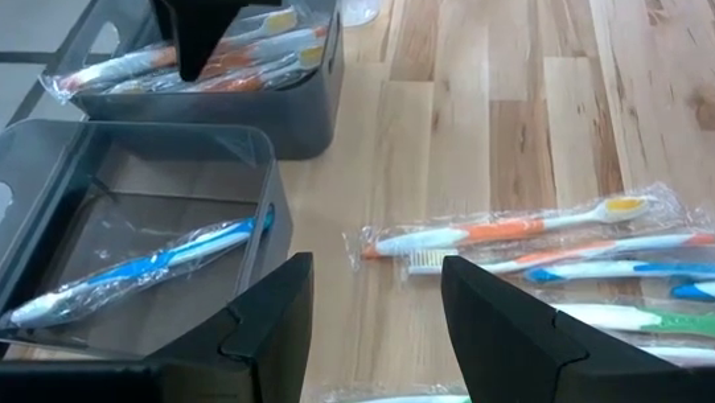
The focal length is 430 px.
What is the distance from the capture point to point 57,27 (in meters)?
1.996

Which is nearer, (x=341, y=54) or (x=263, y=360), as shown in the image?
(x=263, y=360)

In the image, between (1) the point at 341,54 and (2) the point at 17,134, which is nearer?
(2) the point at 17,134

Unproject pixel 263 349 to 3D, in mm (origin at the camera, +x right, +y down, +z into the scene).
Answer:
(-14, 21, 61)

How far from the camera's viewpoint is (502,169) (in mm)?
312

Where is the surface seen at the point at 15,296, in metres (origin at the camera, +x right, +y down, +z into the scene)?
(-0.235, 0.065, 0.284)

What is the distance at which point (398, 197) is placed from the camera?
0.310 metres

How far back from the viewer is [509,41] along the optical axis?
0.376 metres

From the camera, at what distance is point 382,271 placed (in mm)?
283

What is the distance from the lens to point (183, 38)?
28.3 cm

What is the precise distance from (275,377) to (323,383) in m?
0.209

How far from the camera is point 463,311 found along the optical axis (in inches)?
3.62

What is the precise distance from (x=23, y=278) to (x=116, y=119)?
131 mm

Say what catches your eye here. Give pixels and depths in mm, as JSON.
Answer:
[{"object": "blue toothbrush", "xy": [134, 271], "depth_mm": 281}]

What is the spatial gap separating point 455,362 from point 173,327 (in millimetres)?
181

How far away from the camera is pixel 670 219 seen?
0.278 m

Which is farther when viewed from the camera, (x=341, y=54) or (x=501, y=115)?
(x=341, y=54)

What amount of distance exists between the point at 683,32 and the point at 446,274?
0.389 metres
